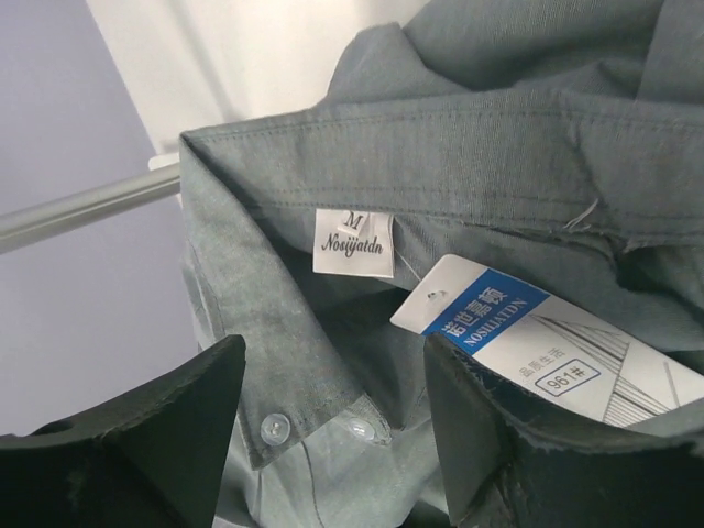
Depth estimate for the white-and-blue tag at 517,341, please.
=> 14.5 cm.
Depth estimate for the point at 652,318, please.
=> 12.2 cm.
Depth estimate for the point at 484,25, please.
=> 13.0 cm.
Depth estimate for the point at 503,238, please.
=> 12.2 cm.
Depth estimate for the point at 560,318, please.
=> 13.0 cm.
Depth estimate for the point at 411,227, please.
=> 14.0 cm.
